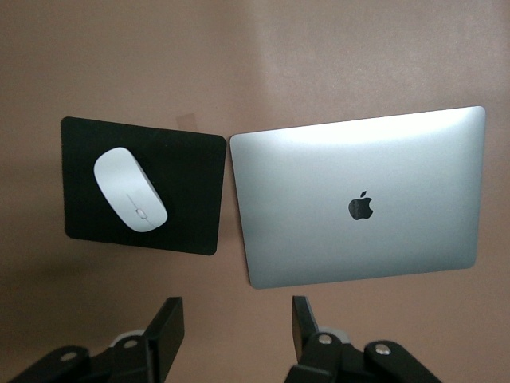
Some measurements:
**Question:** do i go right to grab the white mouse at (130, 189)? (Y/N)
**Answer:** N

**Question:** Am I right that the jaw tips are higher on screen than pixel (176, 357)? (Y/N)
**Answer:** Y

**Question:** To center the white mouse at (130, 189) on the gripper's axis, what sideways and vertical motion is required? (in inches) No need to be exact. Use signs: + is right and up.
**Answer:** [-6, 2]

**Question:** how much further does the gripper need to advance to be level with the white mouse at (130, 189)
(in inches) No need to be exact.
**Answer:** 8

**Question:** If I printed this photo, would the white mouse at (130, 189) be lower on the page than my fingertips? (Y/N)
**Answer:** N

